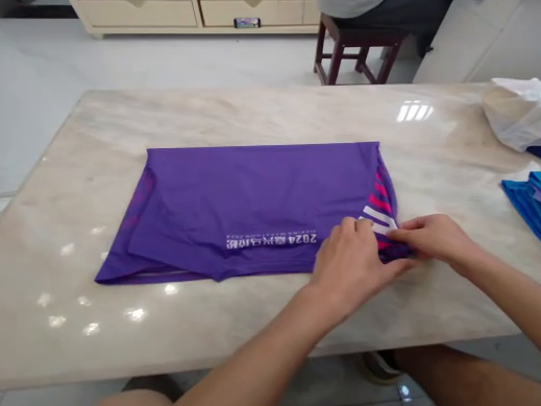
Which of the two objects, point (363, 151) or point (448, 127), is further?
point (448, 127)

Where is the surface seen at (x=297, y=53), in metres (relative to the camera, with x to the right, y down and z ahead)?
(0.146, -1.117, 1.622)

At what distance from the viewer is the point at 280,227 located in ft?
1.800

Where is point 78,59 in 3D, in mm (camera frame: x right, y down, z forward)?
(-1103, -1075, 1716)

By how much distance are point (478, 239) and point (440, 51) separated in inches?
38.99

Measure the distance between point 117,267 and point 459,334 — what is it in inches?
18.92

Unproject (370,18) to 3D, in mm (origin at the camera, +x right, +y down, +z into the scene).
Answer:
(358, -870, 965)

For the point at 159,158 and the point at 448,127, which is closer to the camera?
the point at 159,158

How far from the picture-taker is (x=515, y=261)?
0.530 metres

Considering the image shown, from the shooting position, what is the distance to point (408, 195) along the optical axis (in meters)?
0.599

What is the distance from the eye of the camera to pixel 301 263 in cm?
52.7

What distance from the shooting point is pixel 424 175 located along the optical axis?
2.035 ft

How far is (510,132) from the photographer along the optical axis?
0.603m

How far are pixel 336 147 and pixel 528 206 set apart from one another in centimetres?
36.8

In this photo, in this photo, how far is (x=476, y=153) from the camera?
64.8cm

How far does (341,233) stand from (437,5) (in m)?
1.173

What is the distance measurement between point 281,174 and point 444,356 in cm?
44.1

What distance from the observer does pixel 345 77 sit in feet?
5.351

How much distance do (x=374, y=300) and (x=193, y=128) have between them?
537 millimetres

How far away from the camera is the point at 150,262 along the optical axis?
53.1 centimetres
